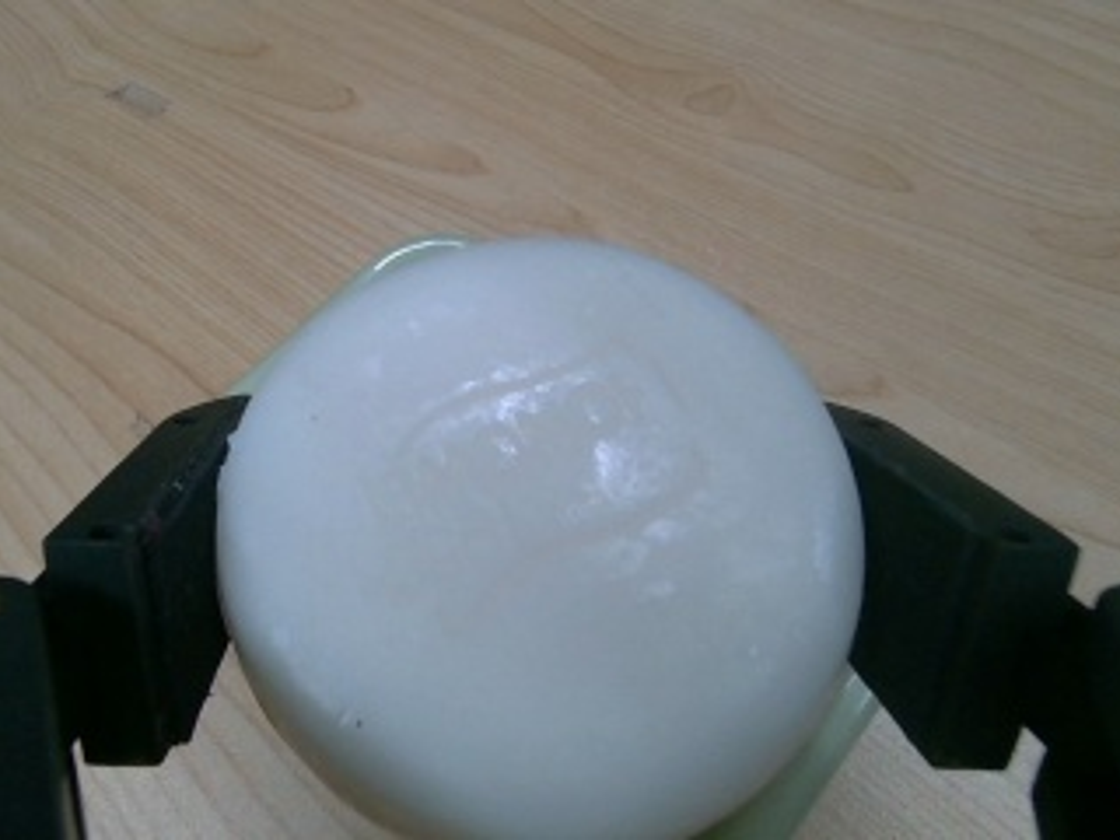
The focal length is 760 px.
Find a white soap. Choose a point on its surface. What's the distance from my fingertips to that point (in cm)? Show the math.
Where the fingertips would meet: pixel (514, 464), depth ≈ 11.2 cm
White soap: pixel (540, 526), depth ≈ 7.0 cm
Ahead = object depth − fingertip depth = 7.0 − 11.2 = -4.2 cm
Right of the fingertips ≈ -0.1 cm
Down from the fingertips ≈ 0.3 cm
Straight-line distance = √(ahead² + right² + down²) = √((-4.2)² + (-0.1)² + 0.3²) = 4.2 cm
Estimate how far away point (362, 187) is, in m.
0.22
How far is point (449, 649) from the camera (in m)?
0.07
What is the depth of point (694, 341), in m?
0.08
